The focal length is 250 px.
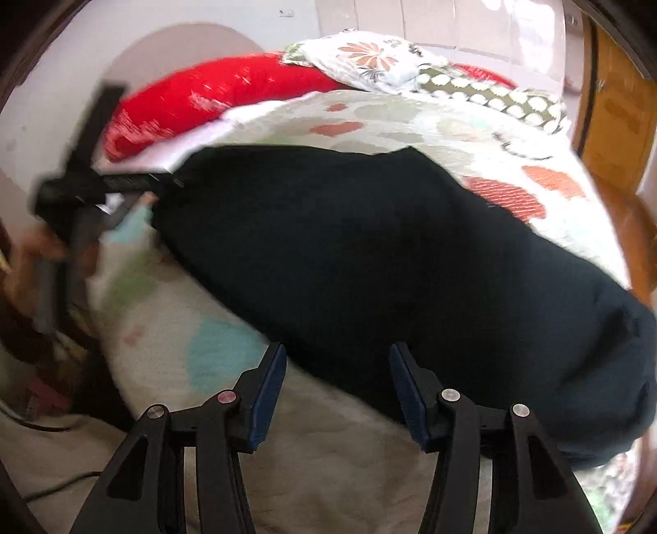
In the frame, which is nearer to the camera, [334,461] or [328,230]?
[334,461]

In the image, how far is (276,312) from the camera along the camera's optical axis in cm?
14.7

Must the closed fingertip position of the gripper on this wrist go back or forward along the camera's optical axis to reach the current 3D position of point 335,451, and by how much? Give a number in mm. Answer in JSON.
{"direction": "back", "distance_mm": 24}

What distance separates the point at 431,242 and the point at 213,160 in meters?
0.267

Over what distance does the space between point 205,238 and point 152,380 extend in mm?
121

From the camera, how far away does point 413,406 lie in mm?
77

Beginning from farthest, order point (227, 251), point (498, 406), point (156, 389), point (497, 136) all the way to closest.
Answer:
point (497, 136)
point (227, 251)
point (156, 389)
point (498, 406)

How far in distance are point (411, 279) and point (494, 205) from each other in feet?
0.395

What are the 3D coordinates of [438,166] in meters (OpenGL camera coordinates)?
(0.101, 0.113, -0.212)

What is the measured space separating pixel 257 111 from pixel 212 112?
0.226 meters

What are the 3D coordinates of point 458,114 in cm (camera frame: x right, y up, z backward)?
(26.2, 35.6, -39.6)

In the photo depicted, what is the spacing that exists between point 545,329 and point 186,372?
0.766ft

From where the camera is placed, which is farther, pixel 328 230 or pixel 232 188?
pixel 232 188

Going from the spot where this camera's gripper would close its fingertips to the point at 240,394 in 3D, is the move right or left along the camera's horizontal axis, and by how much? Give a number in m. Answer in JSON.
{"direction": "left", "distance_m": 0.034}

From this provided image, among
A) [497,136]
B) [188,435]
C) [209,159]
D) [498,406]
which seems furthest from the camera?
[497,136]

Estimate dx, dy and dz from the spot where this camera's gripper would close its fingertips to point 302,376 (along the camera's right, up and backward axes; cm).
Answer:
(-1.9, -1.5, -0.3)

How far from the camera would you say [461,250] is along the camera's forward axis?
158 mm

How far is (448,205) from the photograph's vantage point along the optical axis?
18.4cm

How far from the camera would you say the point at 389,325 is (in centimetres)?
13.4

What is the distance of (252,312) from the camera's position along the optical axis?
0.152m

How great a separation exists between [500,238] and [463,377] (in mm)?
113

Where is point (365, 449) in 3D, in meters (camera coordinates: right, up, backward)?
(0.015, -0.082, -0.105)

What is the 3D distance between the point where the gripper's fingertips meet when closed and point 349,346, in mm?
8

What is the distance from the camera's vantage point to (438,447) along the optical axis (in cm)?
6.1

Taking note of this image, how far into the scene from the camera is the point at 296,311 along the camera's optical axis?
0.477ft

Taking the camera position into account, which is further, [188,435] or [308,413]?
[308,413]

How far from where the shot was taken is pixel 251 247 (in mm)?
177
